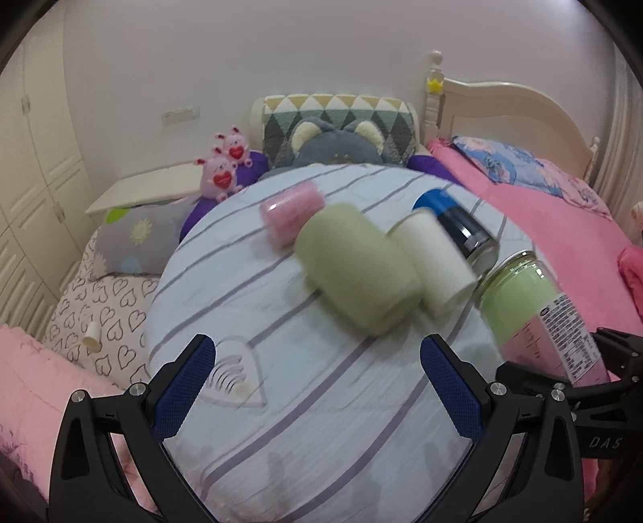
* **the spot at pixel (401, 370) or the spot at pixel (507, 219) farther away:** the spot at pixel (507, 219)
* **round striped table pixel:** (306, 402)
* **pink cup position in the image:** (291, 215)
